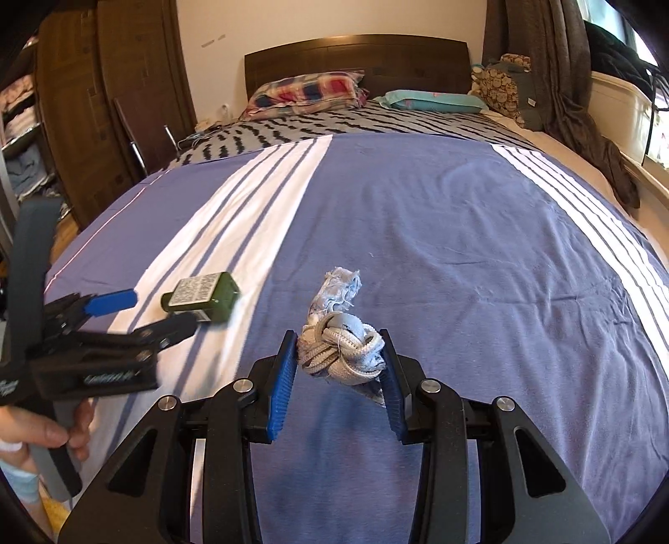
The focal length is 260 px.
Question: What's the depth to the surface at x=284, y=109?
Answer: About 44.2 inches from the camera.

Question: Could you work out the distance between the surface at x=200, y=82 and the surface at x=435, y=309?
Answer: Somewhere around 87.1 inches.

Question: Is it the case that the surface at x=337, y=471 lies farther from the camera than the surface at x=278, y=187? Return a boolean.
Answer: False

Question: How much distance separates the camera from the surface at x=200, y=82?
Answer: Roughly 53.6 inches from the viewpoint.

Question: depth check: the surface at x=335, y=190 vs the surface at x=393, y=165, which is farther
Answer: The surface at x=393, y=165, by depth.

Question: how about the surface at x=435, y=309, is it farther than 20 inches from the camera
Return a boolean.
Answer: False

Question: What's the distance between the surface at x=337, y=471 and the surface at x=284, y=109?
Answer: Somewhere around 56.2 inches.

